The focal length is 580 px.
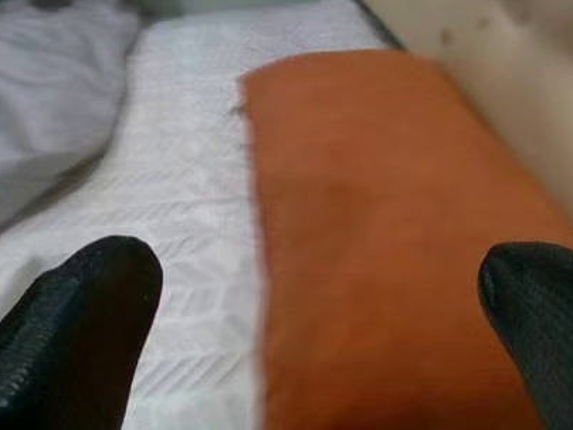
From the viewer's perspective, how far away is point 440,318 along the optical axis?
0.311 metres

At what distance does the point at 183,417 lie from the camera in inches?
15.16

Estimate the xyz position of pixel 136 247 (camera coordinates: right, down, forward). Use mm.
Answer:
(-25, 6, 98)

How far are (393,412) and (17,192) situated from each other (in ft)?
1.461

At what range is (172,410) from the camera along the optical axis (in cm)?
38.9

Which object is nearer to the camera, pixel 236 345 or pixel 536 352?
pixel 536 352

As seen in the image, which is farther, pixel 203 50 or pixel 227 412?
pixel 203 50

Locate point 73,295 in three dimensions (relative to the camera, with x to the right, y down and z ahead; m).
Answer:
(-0.028, 0.010, 0.074)

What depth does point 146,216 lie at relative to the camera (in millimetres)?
571

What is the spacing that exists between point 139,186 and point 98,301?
1.836 feet

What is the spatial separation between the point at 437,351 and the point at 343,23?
2.637ft

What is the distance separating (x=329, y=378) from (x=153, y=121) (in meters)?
0.521

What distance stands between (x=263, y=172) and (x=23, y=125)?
0.382 meters

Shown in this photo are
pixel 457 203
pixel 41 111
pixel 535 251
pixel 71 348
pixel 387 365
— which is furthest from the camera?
pixel 41 111

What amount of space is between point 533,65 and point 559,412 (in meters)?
0.447

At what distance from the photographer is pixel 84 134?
0.683 metres

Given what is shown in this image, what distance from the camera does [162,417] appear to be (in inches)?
15.18

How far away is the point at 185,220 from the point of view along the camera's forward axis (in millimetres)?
562

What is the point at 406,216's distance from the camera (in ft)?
1.216

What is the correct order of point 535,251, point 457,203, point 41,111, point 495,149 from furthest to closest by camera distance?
1. point 41,111
2. point 495,149
3. point 457,203
4. point 535,251

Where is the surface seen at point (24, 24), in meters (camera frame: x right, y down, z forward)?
(-0.436, -0.317, 0.964)

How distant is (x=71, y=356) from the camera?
0.068 meters

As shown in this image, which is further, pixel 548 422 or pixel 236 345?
pixel 236 345
